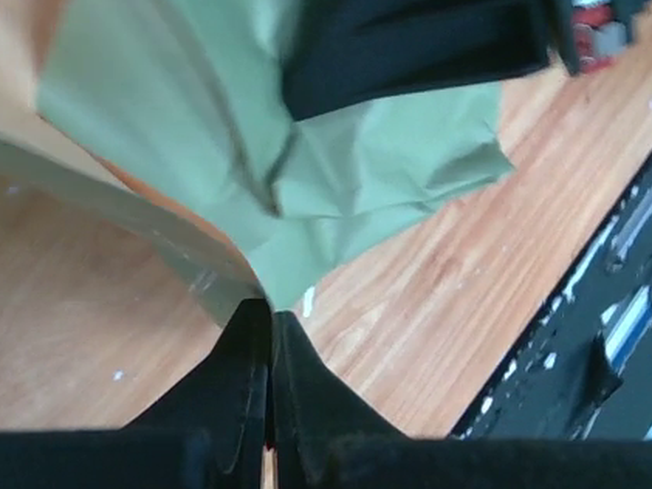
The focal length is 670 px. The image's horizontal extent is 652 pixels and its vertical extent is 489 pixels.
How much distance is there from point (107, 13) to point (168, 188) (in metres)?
0.051

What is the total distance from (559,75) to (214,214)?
17.2 centimetres

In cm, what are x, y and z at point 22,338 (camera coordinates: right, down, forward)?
(-8.9, 2.7, 18.9)

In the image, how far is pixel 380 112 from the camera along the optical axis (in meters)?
0.226

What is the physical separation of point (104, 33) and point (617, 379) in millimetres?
280

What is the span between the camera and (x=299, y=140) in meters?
0.217

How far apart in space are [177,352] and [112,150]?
7.1cm

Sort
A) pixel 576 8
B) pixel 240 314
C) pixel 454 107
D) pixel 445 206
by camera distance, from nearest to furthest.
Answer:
pixel 240 314, pixel 576 8, pixel 454 107, pixel 445 206

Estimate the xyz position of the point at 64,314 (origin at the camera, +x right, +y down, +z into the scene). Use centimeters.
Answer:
(-7.9, 2.1, 19.5)

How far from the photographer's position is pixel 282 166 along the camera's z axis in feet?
0.701

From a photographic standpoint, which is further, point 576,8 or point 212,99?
point 212,99

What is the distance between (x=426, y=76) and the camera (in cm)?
20.0

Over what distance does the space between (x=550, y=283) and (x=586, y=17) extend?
169 millimetres

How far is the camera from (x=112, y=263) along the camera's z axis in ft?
0.657

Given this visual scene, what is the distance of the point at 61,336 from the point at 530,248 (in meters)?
0.202

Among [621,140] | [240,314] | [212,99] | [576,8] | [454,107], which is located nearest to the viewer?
[240,314]

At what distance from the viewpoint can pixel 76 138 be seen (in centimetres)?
17.9

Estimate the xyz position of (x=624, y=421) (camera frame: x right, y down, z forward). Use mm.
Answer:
(156, 93, 363)

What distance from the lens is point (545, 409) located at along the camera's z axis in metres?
0.331

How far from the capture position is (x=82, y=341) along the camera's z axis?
0.655ft

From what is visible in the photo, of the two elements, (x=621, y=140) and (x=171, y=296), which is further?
(x=621, y=140)

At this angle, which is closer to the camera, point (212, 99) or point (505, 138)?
point (212, 99)

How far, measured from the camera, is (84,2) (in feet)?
0.575
